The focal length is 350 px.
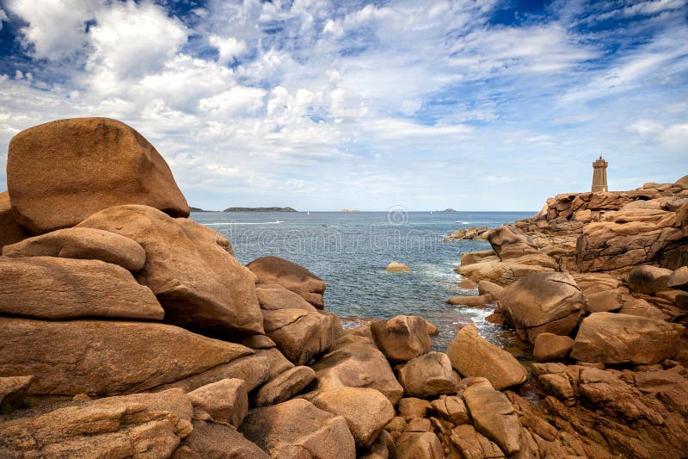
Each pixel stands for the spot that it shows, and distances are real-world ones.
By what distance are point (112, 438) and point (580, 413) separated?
1267 cm

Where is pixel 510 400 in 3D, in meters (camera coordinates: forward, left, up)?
(11.70, -5.61, -5.77)

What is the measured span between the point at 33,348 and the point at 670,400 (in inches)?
607

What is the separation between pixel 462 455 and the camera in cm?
910

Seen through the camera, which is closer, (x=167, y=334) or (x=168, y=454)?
(x=168, y=454)

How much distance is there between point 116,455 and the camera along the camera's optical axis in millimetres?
4230

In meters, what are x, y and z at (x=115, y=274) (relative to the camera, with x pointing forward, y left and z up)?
(6.93, 4.55, -0.89)

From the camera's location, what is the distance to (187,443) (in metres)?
4.95

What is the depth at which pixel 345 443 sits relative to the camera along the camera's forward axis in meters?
6.85

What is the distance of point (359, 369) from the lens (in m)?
10.5

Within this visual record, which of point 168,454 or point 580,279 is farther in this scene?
point 580,279

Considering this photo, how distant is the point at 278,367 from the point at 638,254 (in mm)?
25848

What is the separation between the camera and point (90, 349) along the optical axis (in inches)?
239

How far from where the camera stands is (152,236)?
27.7ft

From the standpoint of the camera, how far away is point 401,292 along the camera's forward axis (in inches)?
1196

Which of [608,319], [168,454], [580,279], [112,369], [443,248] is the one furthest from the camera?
[443,248]

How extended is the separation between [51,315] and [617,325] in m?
17.4

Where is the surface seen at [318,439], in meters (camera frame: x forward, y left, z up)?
(6.61, 0.48, -4.00)

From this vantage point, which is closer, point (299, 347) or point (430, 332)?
point (299, 347)

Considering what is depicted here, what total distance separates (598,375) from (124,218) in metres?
15.2

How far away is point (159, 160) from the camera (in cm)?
1140

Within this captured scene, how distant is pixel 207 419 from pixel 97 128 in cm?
861

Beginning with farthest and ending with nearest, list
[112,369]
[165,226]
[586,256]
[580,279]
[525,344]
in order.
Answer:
1. [586,256]
2. [580,279]
3. [525,344]
4. [165,226]
5. [112,369]
